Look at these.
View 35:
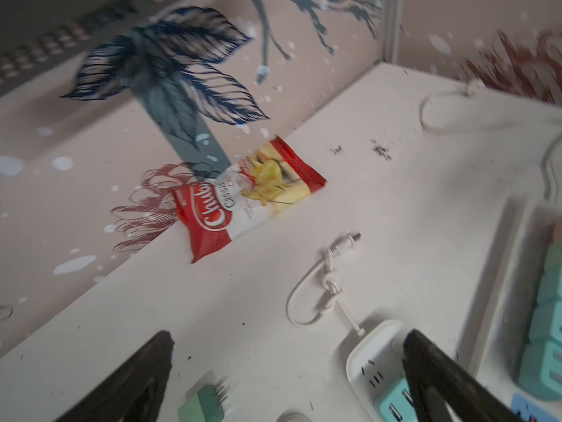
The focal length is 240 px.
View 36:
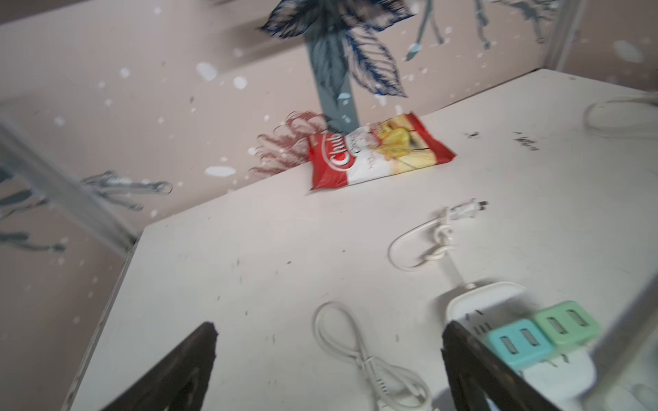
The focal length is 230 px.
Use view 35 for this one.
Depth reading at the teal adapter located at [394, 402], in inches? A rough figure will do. 9 inches
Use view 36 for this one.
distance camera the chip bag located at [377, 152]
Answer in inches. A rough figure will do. 18 inches
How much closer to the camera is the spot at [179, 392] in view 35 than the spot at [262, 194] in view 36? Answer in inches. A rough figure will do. 7 inches
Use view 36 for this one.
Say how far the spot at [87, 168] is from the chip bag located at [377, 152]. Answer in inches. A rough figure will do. 23 inches
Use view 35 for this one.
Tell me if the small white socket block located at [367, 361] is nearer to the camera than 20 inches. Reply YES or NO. YES
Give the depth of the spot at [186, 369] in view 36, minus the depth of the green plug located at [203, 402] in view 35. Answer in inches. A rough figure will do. -9 inches
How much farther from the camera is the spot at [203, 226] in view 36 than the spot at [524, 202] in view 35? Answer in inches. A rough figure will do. 5 inches
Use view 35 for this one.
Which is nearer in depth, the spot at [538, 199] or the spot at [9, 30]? the spot at [9, 30]
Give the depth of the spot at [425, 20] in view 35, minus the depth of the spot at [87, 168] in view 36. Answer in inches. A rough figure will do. 4 inches
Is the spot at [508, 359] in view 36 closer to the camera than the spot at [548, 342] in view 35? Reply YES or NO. YES
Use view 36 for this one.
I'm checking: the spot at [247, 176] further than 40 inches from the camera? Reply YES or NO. NO
